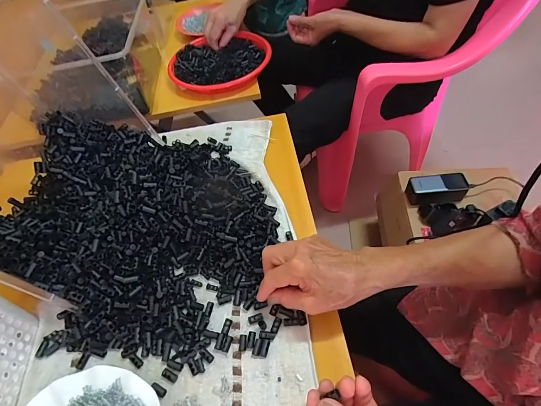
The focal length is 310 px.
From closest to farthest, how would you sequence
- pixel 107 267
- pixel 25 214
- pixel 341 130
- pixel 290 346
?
pixel 290 346
pixel 107 267
pixel 25 214
pixel 341 130

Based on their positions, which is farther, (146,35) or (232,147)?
(146,35)

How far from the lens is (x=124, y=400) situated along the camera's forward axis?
0.34 metres

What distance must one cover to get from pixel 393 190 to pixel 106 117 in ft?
2.44

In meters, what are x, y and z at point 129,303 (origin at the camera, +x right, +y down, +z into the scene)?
(-0.182, 0.130, 0.401)

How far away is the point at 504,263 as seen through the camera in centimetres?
34.8

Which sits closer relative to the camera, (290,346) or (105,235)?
(290,346)

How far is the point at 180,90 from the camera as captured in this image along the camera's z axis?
0.70m

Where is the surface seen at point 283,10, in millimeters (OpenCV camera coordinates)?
(63, -951, 1538)

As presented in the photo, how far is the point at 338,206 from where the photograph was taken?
39.78 inches

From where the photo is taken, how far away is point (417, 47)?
0.69 metres

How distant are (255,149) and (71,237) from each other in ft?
1.05

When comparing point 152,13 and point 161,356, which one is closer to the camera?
point 161,356

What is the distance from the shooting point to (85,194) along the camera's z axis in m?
0.50

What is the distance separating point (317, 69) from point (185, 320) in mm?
776

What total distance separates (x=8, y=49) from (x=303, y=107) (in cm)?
68.5

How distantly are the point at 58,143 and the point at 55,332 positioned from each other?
28.4 cm

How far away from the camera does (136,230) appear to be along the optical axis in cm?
43.3

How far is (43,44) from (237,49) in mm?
452

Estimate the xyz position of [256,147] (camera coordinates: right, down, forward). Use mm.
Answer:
(-26, -101, 572)

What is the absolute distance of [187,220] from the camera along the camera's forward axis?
0.45 meters

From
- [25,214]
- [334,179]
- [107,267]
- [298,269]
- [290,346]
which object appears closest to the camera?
[298,269]

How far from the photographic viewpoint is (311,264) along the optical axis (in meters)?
0.33
